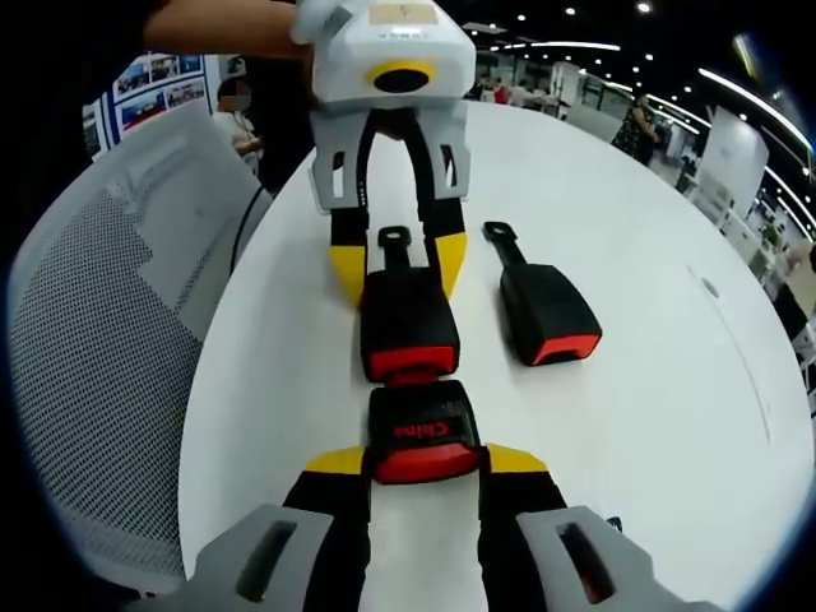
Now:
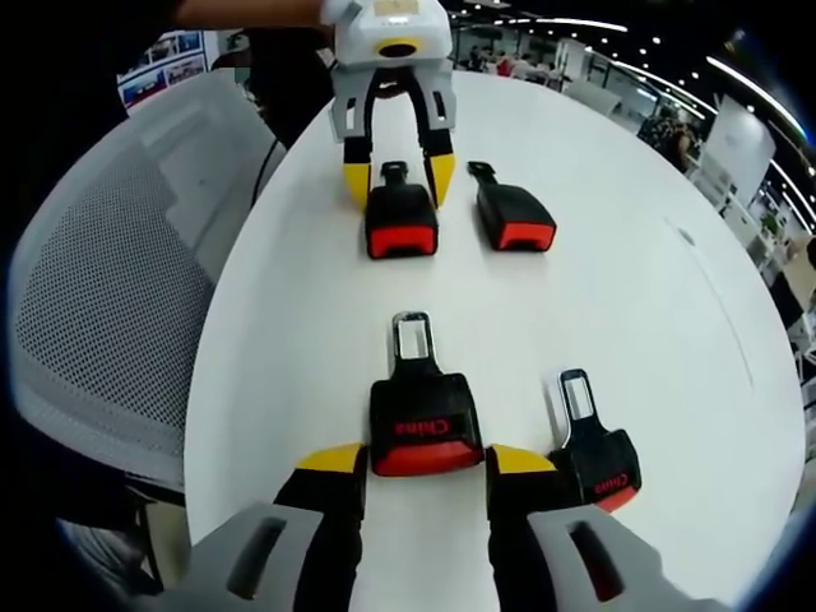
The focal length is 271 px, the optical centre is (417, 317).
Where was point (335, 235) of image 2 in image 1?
[325, 337]
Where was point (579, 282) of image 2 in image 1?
[616, 389]
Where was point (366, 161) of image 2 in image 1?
[361, 242]
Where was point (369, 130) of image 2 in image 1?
[364, 197]
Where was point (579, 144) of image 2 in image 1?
[595, 187]
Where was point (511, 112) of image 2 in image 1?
[521, 150]
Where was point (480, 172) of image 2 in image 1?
[499, 239]
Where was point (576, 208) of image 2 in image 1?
[608, 280]
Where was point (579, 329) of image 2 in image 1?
[614, 453]
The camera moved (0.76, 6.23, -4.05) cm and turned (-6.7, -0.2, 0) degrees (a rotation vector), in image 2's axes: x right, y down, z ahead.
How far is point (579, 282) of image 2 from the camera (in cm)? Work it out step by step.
Match in image 1: (616, 389)
Lens distortion: too large to triangulate
Depth ≈ 19.4 cm
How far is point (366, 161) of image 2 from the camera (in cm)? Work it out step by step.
Match in image 1: (361, 242)
Lens distortion: too large to triangulate
Depth ≈ 18.4 cm
